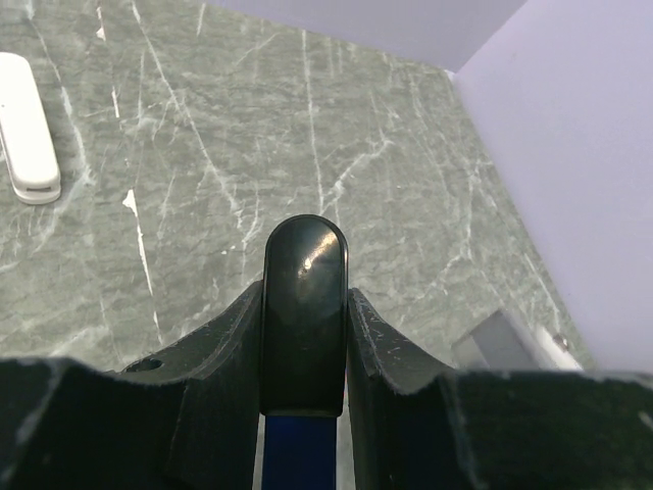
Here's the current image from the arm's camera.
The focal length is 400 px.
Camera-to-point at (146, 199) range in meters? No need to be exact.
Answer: Close to 0.35 m.
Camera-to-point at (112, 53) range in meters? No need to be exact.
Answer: Close to 0.40 m.
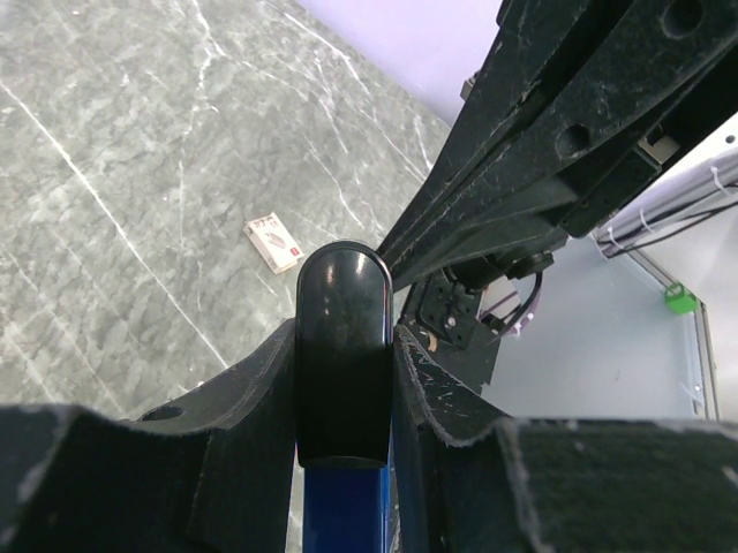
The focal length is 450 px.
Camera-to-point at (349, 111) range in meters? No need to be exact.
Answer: Close to 0.58 m.
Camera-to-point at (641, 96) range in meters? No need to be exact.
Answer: Close to 0.11 m.
